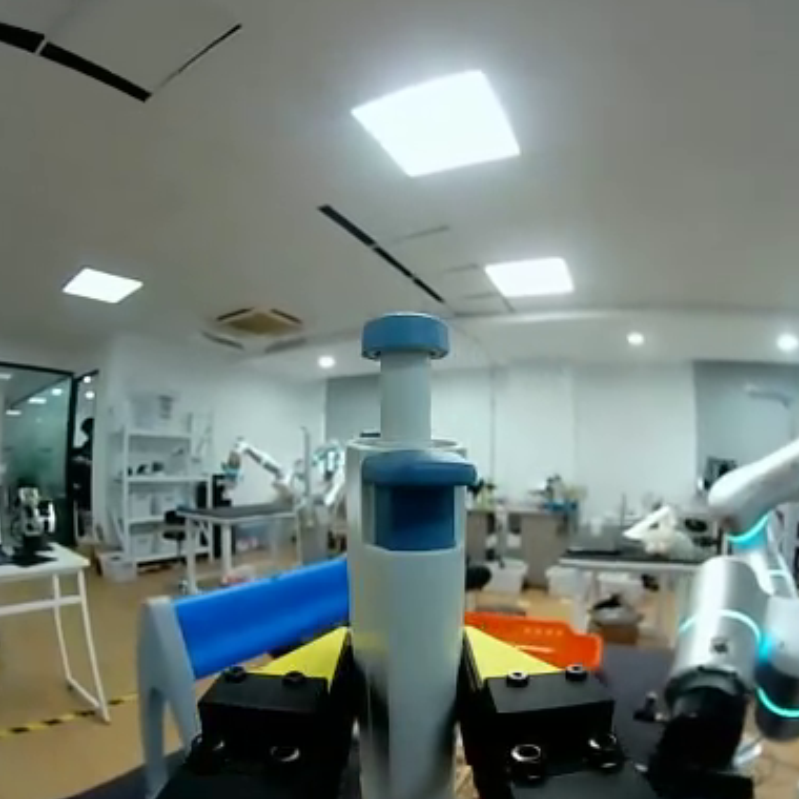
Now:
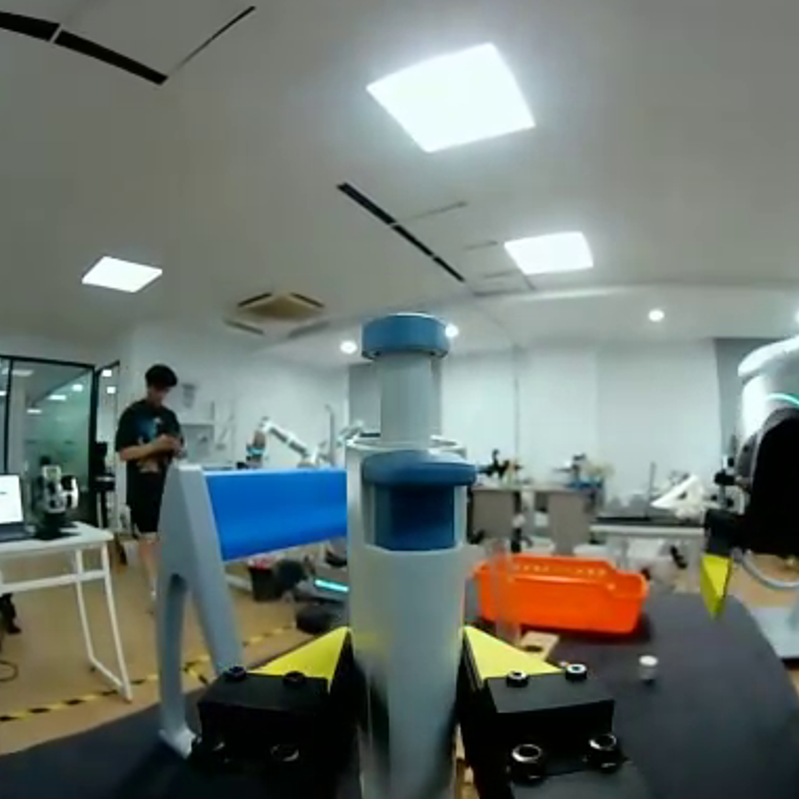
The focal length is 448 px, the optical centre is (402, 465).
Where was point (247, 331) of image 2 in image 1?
[225, 344]
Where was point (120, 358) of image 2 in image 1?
[100, 367]
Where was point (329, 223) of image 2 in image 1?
[309, 243]
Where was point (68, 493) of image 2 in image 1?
[45, 518]
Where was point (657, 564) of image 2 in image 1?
[627, 589]
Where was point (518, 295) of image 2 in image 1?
[497, 316]
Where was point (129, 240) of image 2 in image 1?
[109, 252]
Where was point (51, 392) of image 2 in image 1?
[31, 395]
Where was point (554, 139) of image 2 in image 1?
[539, 168]
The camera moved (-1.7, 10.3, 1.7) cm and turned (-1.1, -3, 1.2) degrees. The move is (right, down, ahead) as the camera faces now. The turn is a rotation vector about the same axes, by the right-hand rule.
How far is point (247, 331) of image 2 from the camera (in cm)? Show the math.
Same point in image 1: (225, 344)
Lens distortion: too large to triangulate
Depth: about 480.4 cm
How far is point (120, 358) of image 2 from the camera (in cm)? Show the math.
Same point in image 1: (100, 367)
Lens distortion: too large to triangulate
Depth: about 436.0 cm
